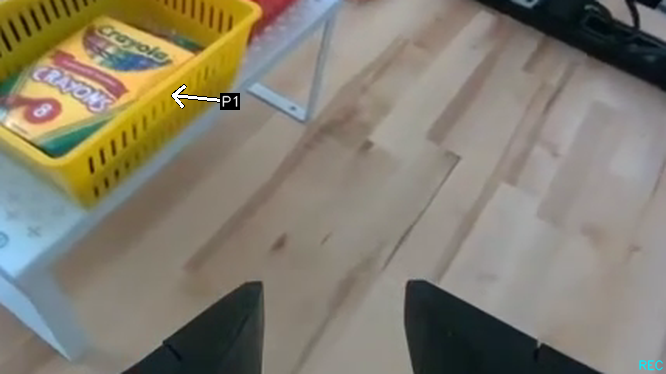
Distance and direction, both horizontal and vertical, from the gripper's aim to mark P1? left: 2.8 inches, then up: 0.9 inches
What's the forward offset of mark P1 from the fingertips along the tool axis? about 6.5 inches
